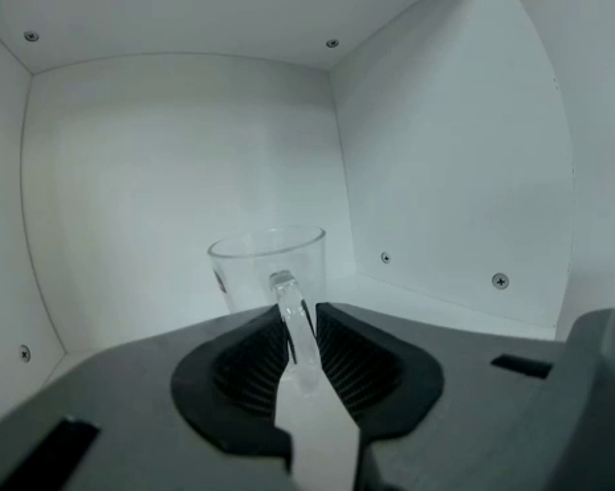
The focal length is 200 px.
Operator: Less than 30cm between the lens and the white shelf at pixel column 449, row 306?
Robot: yes
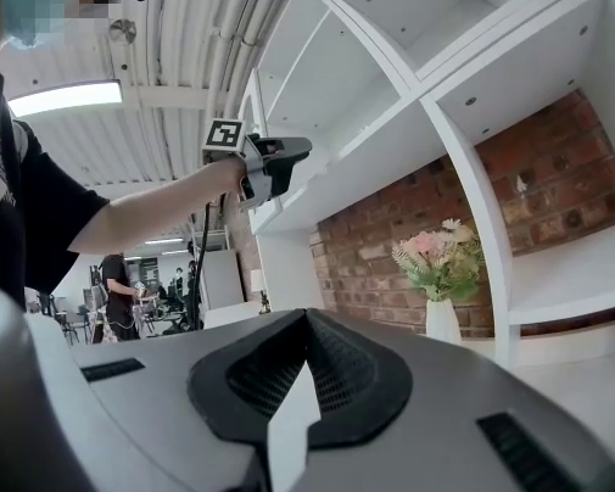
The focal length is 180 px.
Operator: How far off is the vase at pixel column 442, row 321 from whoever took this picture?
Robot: about 31.6cm
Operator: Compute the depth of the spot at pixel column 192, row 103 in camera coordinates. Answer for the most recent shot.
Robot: about 128.6cm
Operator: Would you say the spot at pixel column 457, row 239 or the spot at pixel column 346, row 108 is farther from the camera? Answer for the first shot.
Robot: the spot at pixel column 346, row 108
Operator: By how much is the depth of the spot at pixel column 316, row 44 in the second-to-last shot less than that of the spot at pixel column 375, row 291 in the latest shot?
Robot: 49.8cm
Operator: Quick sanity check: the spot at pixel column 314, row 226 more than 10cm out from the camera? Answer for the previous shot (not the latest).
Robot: yes
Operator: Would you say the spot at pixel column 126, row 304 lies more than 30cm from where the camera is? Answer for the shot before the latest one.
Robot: no
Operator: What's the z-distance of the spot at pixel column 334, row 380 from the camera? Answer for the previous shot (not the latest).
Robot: about 9.5cm
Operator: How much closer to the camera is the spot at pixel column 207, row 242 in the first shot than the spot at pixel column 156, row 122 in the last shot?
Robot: 128.3cm
